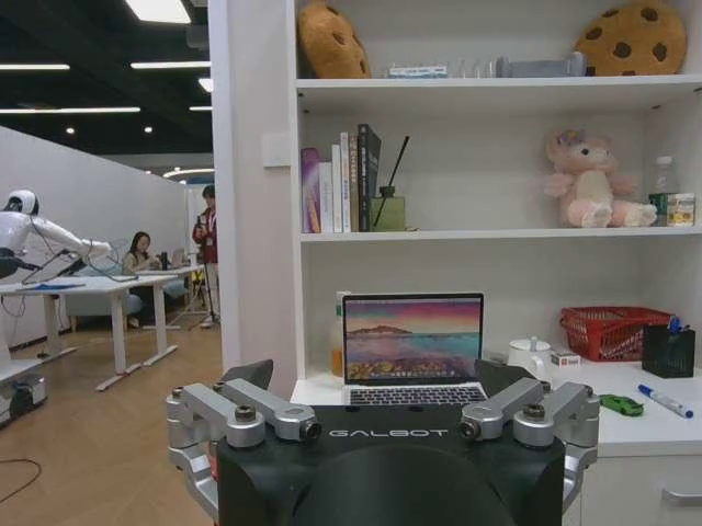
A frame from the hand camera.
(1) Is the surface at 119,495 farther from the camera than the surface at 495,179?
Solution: yes
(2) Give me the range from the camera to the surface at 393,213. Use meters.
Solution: 1.10 m
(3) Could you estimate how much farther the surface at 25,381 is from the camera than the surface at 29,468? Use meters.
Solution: 0.65 m
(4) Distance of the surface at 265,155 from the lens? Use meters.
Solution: 1.21 m
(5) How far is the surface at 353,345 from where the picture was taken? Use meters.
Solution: 0.92 m
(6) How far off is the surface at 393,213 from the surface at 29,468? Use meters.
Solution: 2.19 m
